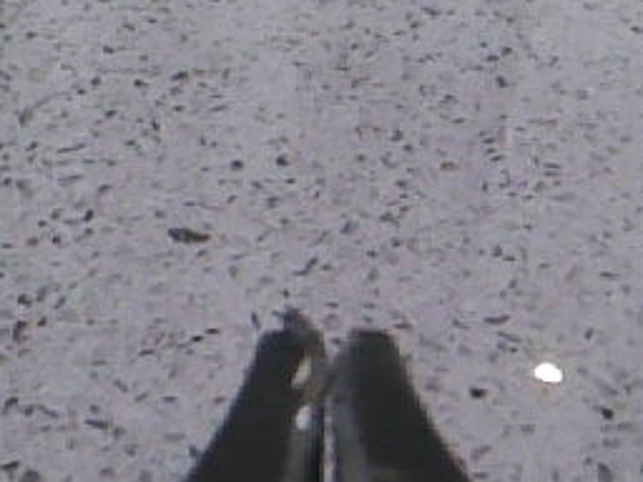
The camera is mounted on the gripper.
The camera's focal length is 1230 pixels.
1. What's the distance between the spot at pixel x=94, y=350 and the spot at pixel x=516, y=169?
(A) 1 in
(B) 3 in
B
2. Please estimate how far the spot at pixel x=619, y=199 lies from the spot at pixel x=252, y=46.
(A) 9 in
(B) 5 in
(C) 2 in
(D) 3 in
D
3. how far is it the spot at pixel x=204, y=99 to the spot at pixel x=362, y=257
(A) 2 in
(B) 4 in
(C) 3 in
A
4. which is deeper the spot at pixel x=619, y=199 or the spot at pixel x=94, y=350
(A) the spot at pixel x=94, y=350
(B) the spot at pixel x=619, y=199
B
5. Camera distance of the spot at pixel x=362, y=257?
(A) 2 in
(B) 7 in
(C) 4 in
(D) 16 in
B
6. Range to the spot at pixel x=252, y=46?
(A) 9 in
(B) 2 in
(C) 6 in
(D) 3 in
A
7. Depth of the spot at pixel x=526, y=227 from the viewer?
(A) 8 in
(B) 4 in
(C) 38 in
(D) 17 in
A
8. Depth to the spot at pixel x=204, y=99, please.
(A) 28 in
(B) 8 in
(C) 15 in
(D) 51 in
B
